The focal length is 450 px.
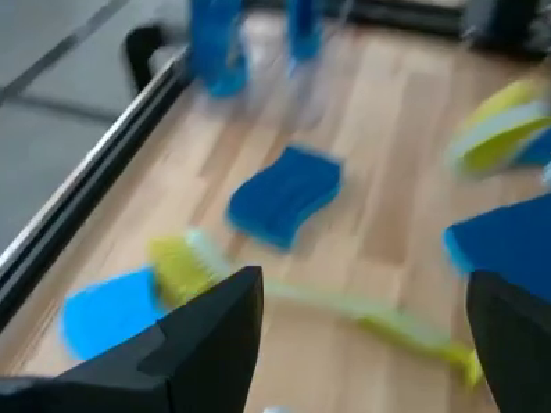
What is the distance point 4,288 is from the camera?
0.359m

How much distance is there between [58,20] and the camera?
241.7cm

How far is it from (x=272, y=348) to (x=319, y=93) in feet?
1.029

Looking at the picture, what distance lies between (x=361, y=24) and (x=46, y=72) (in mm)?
1887

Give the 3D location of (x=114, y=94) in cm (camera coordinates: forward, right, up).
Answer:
(199.3, -66.6, 46.8)

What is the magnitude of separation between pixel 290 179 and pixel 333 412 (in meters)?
0.206

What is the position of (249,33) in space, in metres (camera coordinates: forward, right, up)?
(0.620, -0.034, 0.233)

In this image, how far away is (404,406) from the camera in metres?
0.296

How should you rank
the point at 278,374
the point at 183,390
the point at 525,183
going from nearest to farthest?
the point at 183,390 → the point at 278,374 → the point at 525,183

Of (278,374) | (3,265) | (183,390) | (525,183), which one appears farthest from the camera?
(525,183)

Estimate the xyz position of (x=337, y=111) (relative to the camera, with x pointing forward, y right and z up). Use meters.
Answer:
(0.507, 0.072, 0.107)

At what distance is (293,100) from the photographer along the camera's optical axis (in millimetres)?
520

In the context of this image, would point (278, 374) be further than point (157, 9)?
No

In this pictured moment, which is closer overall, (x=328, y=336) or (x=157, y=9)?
(x=328, y=336)

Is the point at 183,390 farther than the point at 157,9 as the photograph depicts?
No

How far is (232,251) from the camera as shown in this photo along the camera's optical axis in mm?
389

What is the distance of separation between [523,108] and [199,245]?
0.252 meters

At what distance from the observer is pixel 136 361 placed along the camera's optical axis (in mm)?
64

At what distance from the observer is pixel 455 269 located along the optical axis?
0.363m

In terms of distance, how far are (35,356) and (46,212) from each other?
0.128 meters

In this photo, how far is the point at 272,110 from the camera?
1.671 feet

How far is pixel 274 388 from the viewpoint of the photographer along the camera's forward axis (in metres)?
0.311

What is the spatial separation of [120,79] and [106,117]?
0.259m
